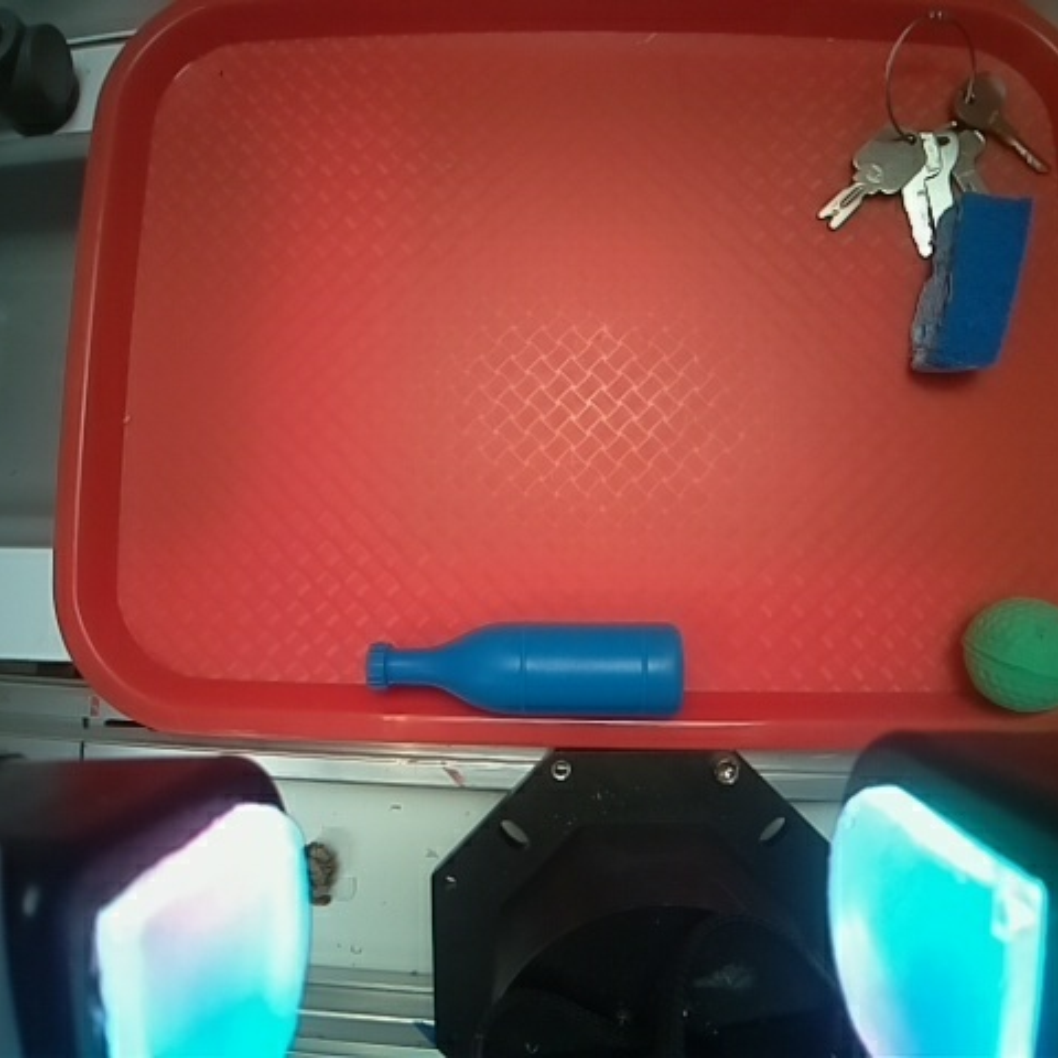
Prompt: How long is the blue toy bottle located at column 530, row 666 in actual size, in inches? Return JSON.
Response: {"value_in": 5}

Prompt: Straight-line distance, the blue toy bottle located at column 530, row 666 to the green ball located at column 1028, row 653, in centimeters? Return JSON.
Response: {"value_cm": 18}

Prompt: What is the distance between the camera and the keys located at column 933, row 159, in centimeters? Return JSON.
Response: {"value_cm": 28}

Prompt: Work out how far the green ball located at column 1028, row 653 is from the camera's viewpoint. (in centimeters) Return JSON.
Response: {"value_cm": 26}

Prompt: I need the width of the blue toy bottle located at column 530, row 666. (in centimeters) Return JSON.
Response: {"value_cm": 3}

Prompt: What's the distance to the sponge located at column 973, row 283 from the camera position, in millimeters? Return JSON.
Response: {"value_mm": 264}

